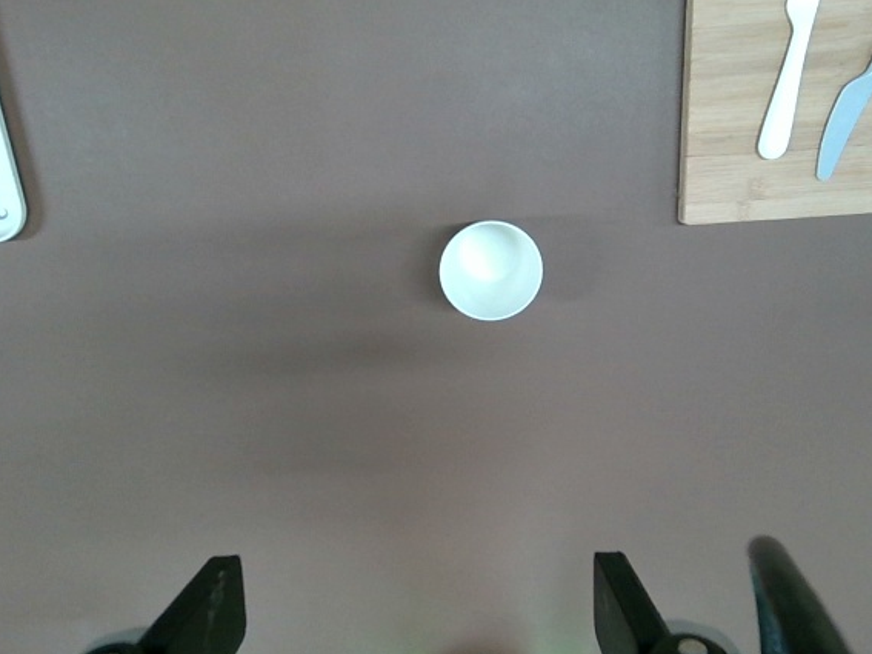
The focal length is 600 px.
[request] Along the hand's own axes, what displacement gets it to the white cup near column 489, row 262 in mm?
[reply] right 42, up 90 and forward 356
